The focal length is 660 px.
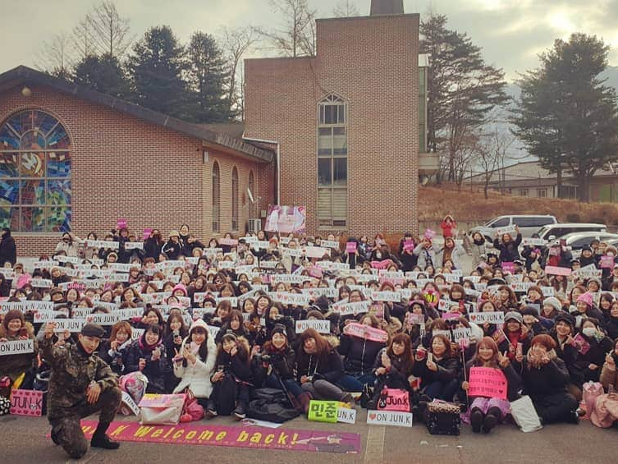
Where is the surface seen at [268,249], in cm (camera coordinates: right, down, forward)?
(-99, 42, 1627)

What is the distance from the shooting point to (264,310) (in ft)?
31.3

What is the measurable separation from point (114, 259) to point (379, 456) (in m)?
9.95

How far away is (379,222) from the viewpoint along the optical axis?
30.0m

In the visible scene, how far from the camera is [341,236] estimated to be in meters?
28.1

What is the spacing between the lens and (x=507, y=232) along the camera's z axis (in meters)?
16.2

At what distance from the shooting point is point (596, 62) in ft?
173

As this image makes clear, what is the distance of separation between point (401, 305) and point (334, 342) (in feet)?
8.99

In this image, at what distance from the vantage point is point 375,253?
16.3 m

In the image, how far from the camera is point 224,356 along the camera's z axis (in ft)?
26.8

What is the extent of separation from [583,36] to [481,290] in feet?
156

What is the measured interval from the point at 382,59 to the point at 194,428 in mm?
25059

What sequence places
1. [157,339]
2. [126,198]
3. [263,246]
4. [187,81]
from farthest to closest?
1. [187,81]
2. [126,198]
3. [263,246]
4. [157,339]

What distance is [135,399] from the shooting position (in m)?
7.99

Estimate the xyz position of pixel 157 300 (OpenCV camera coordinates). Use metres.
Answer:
(-2.41, 1.10, 10.47)

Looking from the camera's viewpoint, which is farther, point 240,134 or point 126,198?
point 240,134

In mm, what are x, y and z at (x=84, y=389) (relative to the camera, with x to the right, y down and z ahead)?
(-2174, 1524, 6297)

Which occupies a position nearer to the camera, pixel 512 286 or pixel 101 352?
pixel 101 352

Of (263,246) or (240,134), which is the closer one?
(263,246)

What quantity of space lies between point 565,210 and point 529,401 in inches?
1633

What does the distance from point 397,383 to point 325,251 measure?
29.0 feet

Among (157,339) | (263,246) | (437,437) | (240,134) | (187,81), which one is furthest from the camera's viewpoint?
(187,81)

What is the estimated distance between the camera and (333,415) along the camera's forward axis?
304 inches
